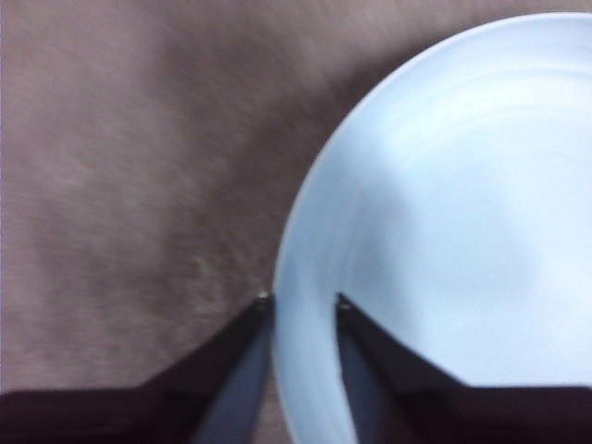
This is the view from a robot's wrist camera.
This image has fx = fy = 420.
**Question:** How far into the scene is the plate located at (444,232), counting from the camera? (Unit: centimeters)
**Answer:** 17.5 cm or so.

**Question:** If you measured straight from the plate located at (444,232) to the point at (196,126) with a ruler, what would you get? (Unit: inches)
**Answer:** 4.6 in or so.

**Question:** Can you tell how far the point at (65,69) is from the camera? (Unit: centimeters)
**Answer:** 19.5 cm from the camera.

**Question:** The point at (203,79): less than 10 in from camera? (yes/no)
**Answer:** Yes.

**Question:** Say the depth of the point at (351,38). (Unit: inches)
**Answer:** Somewhere near 7.6 in.

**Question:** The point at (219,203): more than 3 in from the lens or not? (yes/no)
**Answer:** Yes.

